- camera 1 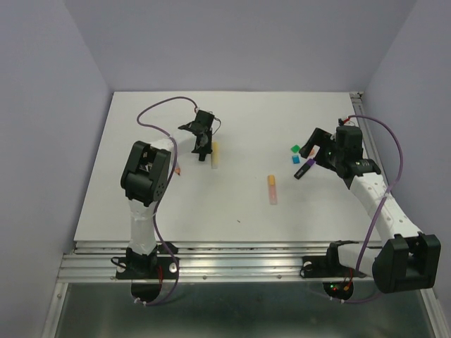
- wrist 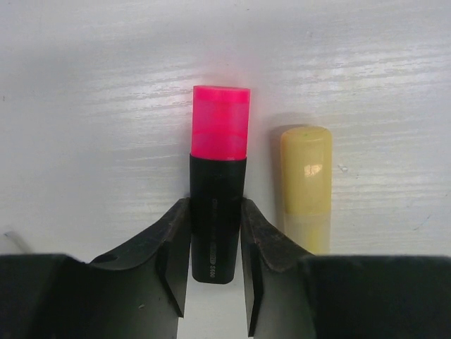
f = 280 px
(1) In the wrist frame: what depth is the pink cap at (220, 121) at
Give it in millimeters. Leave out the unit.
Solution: 120
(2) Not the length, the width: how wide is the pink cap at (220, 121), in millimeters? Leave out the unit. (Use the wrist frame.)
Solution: 25
